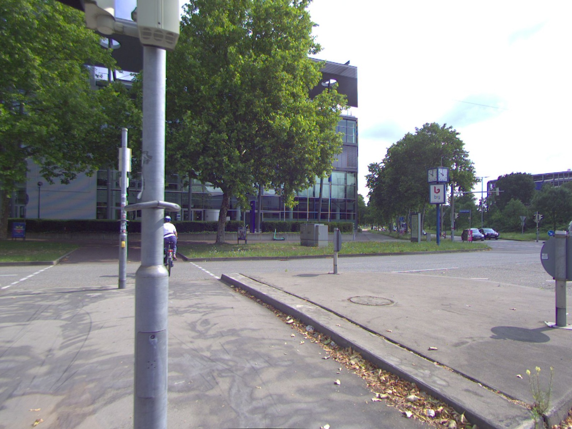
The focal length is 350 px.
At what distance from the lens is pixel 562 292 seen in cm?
761

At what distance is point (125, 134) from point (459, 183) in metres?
41.4

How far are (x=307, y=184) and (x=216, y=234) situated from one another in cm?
1258

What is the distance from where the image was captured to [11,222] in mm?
24595

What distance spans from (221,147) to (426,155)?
1563 inches

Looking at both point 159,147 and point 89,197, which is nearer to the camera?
point 159,147

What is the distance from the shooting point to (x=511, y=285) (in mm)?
8305

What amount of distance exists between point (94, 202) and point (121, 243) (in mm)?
18072

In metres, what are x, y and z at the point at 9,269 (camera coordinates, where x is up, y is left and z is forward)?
(-1.83, 9.59, 11.68)

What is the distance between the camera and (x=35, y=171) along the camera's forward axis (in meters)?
16.3

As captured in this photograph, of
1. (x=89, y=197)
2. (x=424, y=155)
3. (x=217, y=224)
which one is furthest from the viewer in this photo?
(x=424, y=155)

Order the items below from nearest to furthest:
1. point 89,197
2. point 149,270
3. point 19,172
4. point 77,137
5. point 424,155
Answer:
point 149,270 < point 19,172 < point 77,137 < point 89,197 < point 424,155

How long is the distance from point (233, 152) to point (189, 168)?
96.4 inches

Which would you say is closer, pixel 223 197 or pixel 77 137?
pixel 77 137

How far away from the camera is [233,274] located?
11.2 m

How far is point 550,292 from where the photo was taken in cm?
752

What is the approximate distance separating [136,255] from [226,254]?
453 cm

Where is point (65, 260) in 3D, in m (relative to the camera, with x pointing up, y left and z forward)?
(-1.74, 8.76, 13.54)

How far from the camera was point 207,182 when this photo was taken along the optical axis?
4358 centimetres

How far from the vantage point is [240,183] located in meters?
22.4

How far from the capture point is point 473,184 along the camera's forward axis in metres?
48.8

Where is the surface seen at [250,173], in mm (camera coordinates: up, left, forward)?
(2097, 1944, 18823)

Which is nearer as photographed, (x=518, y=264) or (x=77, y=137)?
(x=518, y=264)
